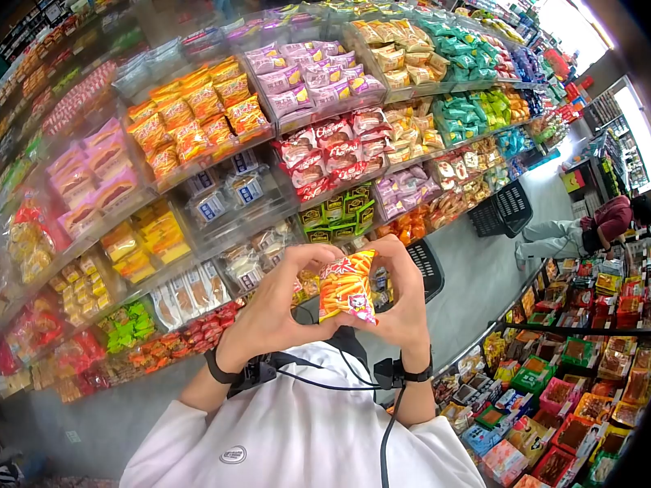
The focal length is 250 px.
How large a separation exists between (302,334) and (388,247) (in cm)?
13.3

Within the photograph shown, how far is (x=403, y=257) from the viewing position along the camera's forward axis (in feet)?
0.881

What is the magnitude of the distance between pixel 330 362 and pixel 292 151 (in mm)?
490

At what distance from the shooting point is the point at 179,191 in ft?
2.085

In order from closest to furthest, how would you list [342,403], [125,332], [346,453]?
[346,453] < [342,403] < [125,332]

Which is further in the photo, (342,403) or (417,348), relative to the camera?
(342,403)

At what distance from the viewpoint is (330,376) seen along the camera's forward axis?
44.8cm

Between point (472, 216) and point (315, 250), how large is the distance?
220.8 centimetres

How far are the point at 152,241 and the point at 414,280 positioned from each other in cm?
68.2

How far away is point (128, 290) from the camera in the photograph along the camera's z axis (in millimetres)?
625

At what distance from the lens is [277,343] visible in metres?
0.260

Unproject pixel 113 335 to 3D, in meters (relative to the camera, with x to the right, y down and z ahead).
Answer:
(-0.795, 0.341, 0.649)

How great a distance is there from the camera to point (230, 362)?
28.0cm

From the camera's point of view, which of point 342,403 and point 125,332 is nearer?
point 342,403

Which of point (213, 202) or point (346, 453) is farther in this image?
point (213, 202)

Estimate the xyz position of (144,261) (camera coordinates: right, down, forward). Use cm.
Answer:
(-51.8, 4.6, 58.6)

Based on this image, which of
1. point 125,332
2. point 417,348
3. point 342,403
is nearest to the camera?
point 417,348

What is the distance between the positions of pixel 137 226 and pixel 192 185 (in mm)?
219

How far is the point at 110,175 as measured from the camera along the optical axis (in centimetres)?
39.1

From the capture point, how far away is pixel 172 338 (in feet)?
2.586

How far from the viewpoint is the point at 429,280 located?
57.16 inches

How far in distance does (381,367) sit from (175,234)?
0.626 meters

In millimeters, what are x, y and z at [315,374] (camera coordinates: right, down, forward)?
(-15, 251, 440)
